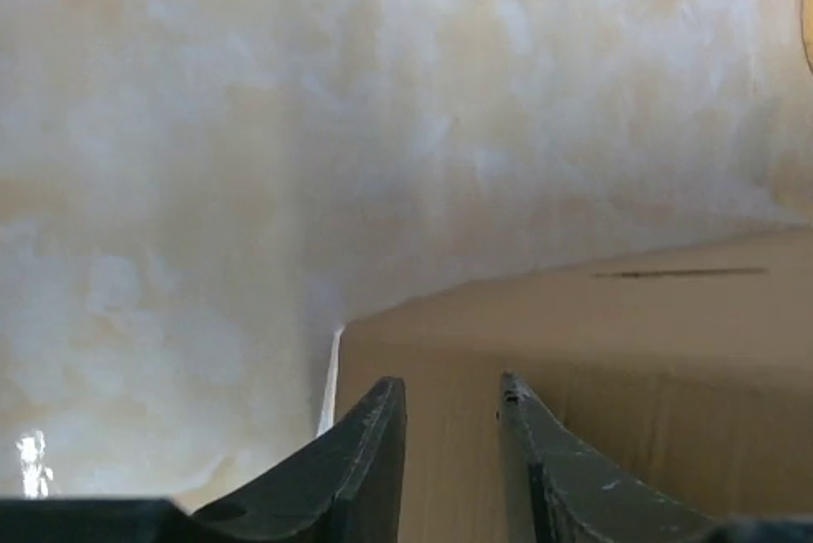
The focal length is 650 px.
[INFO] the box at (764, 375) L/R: Right
